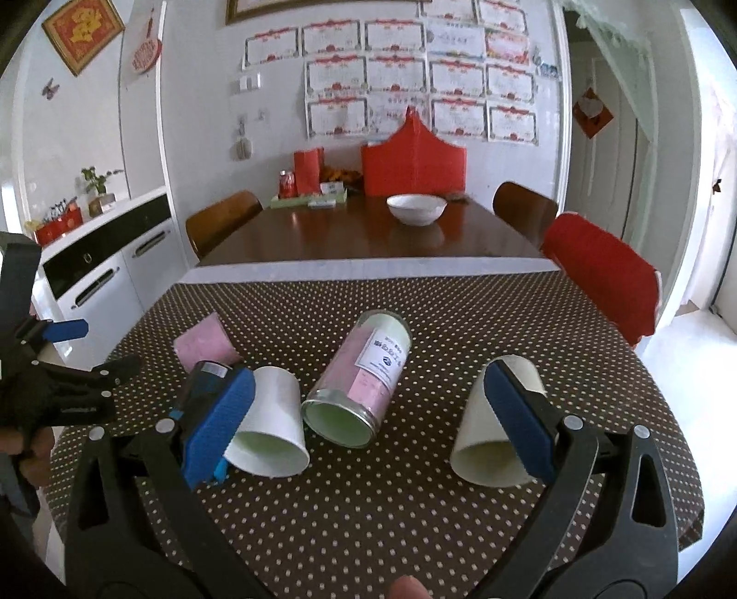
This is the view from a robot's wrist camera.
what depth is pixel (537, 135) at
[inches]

43

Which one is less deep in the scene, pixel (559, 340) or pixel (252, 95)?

pixel (559, 340)

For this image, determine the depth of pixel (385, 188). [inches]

42

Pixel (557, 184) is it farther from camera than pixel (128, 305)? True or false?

True

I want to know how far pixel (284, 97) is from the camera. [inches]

41

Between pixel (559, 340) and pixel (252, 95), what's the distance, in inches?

57

